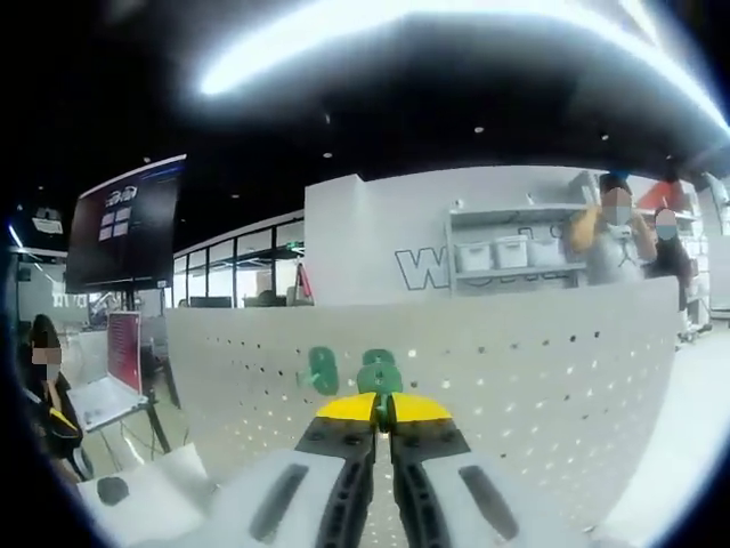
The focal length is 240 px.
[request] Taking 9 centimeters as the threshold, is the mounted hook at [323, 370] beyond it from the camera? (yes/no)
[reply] Yes.
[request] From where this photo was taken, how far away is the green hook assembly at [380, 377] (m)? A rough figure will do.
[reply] 0.13 meters.
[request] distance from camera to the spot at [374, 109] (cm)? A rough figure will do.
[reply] 176 centimeters.
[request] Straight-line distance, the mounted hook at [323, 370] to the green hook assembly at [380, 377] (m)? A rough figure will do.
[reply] 0.09 meters.
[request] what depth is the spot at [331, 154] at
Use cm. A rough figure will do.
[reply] 237 centimeters.
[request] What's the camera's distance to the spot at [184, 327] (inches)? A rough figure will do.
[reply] 10 inches.
